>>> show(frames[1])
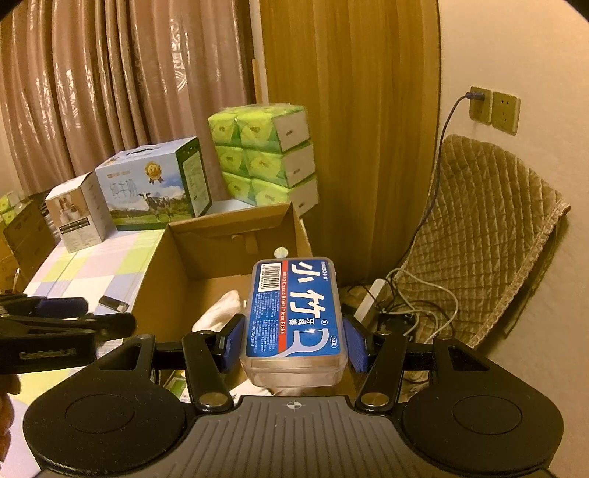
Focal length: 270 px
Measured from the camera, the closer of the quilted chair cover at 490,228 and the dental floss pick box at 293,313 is the dental floss pick box.
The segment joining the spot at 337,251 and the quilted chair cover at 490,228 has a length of 50 centimeters.
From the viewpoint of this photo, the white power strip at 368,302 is 73 centimeters away.
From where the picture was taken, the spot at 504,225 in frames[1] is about 45 centimeters away.
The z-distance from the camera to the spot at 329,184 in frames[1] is 76 centimeters.
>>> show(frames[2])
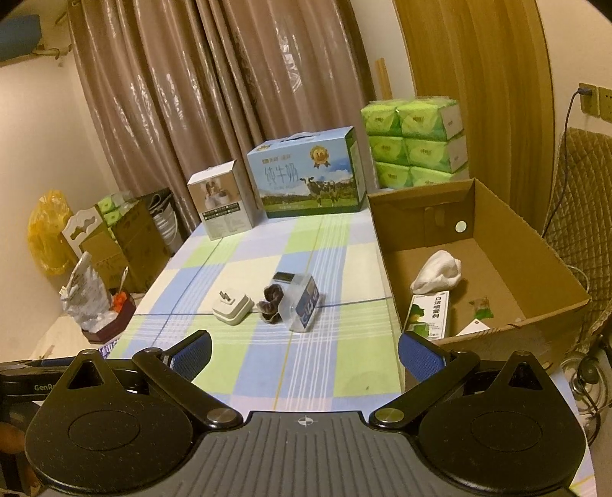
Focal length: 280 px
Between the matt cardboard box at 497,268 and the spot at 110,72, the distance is 223 centimeters.
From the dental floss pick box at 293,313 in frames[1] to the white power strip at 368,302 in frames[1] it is 64 centimeters.
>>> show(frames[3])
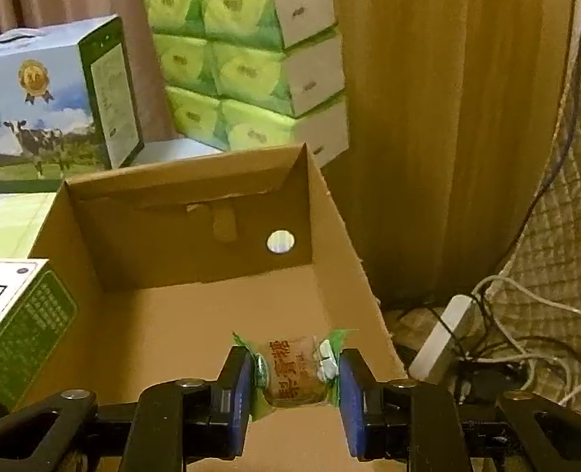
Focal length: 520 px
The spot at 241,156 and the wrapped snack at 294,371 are 30 centimeters apart.
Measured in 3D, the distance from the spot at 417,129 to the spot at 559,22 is 30 centimeters.
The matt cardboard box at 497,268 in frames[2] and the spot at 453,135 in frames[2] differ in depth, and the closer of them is the matt cardboard box at 497,268 in frames[2].
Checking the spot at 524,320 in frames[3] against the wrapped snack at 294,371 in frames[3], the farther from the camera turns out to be the spot at 524,320 in frames[3].
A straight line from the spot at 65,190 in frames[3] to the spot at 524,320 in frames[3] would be 70 centimeters long.
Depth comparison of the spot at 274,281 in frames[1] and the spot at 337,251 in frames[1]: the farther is the spot at 337,251 in frames[1].
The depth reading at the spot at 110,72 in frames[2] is 124 centimeters.
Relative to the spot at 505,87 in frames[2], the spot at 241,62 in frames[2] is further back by 70 centimeters.
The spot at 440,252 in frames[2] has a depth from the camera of 40 centimeters.
